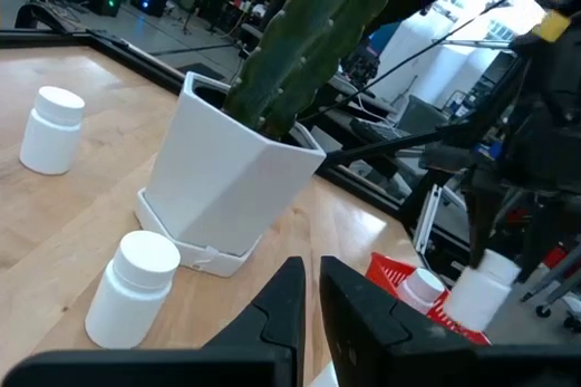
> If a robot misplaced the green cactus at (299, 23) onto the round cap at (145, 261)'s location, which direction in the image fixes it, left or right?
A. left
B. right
B
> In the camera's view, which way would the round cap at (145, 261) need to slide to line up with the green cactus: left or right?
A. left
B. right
B
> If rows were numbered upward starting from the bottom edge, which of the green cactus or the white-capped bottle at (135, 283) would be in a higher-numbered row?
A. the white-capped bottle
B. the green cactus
B
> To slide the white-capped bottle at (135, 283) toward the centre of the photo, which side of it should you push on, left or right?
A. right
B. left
B
